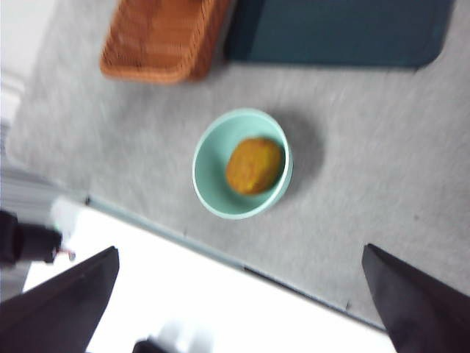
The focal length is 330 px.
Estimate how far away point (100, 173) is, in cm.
54.9
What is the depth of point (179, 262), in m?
0.439
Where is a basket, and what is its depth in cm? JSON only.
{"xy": [158, 40], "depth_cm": 52.7}
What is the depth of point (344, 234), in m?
0.340
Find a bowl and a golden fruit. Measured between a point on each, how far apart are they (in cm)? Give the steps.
Bowl: pixel (209, 188), depth ≈ 38.4 cm
Golden fruit: pixel (254, 165), depth ≈ 35.9 cm
Difference across the image ≈ 5.7 cm
Depth difference = 38.4 − 35.9 = 2.5 cm
Distance = √(difference across the image² + depth difference²) = √(5.7² + 2.5²) = 6.2 cm
